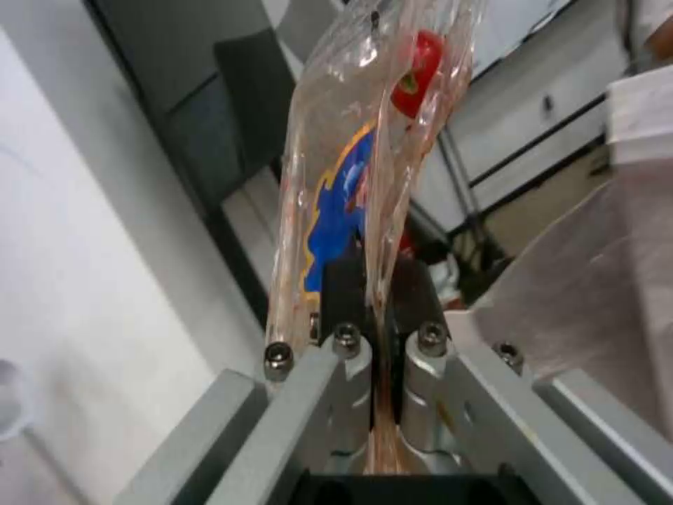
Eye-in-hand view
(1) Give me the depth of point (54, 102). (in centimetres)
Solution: Roughly 61.8 centimetres.
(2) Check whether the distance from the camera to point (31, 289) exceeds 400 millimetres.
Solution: yes
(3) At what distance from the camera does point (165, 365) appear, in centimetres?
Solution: 77.0 centimetres, roughly.
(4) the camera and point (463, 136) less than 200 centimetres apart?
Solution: no
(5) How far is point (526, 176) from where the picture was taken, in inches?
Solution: It's about 105.7 inches away.
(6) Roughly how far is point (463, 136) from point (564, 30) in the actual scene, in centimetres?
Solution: They're about 83.5 centimetres apart.
